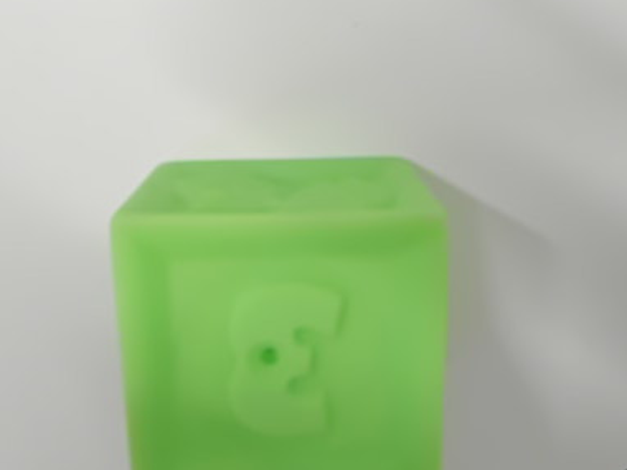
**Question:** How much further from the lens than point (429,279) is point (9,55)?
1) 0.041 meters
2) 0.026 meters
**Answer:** 1

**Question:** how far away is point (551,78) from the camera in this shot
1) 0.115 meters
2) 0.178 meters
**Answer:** 2

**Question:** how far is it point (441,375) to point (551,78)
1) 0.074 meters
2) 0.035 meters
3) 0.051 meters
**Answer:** 1

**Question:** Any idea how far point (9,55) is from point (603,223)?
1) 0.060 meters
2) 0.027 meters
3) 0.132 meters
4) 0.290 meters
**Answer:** 3

